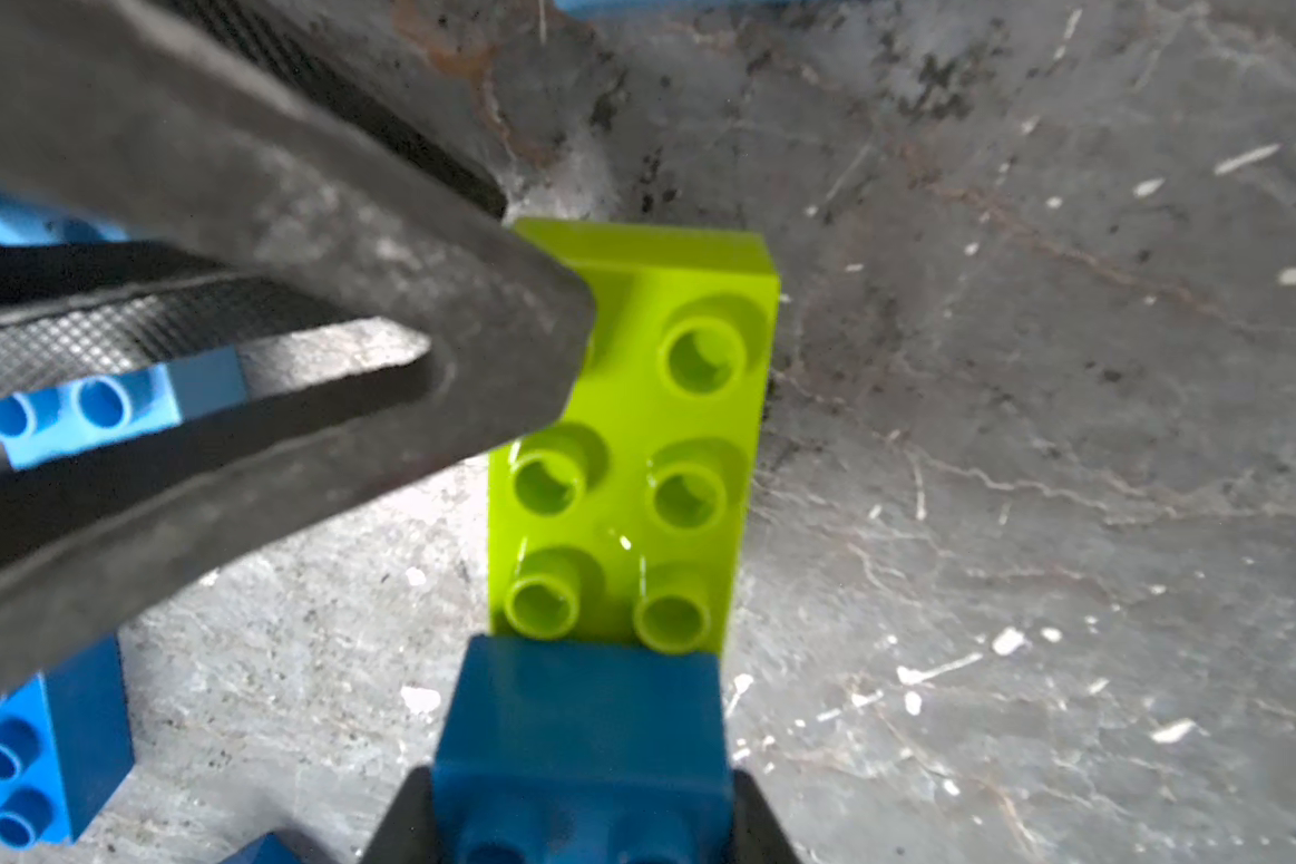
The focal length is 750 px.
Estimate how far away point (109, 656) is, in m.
0.15
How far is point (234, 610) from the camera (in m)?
0.15
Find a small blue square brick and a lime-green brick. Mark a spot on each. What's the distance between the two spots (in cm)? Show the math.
Small blue square brick: pixel (582, 788), depth ≈ 7.8 cm
Lime-green brick: pixel (620, 496), depth ≈ 8.8 cm
Difference across the image ≈ 2.7 cm
Depth difference = 8.8 - 7.8 = 1.0 cm
Total distance = sqrt(difference across the image^2 + depth difference^2) = sqrt(2.7^2 + 1.0^2) = 2.9 cm
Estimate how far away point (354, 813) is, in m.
0.17
